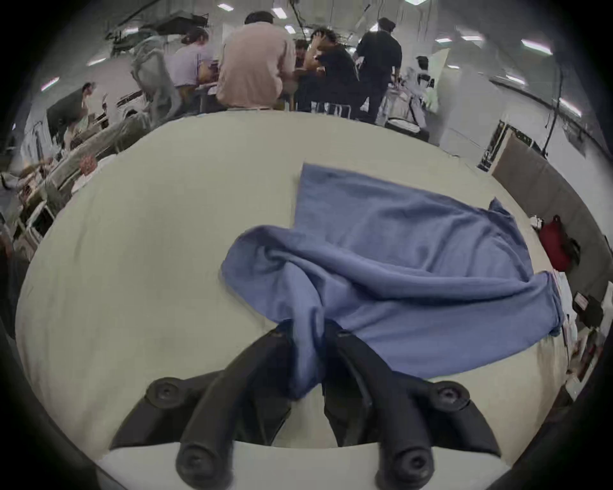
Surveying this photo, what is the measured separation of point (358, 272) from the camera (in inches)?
5.75

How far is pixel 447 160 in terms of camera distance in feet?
1.879

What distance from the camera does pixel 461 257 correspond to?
18.3cm

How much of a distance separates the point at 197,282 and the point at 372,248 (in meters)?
0.181

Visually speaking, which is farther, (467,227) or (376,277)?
(467,227)

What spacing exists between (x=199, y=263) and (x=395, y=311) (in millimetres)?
195

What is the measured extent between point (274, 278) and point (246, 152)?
0.310 metres

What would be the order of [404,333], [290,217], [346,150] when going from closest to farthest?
1. [404,333]
2. [290,217]
3. [346,150]

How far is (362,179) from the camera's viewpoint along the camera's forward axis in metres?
0.260

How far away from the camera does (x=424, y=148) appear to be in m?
0.605

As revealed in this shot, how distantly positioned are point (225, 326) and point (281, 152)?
1.112 feet

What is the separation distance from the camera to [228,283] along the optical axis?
0.153 metres

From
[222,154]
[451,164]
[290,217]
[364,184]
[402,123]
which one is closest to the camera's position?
[290,217]

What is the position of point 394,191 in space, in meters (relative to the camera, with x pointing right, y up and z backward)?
(0.133, 0.082, -0.249)

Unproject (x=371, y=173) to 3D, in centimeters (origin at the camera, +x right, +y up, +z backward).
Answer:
(12.8, 14.4, -32.7)

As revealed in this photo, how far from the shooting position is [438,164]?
49.2 cm

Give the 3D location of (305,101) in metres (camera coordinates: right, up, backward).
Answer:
(-0.019, 1.486, -1.487)

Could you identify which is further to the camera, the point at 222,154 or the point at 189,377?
the point at 222,154

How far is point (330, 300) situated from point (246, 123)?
627mm

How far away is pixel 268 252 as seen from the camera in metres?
0.164

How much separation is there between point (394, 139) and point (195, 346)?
803 mm

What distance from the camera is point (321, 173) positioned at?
0.258 m

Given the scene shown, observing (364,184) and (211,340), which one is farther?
(364,184)
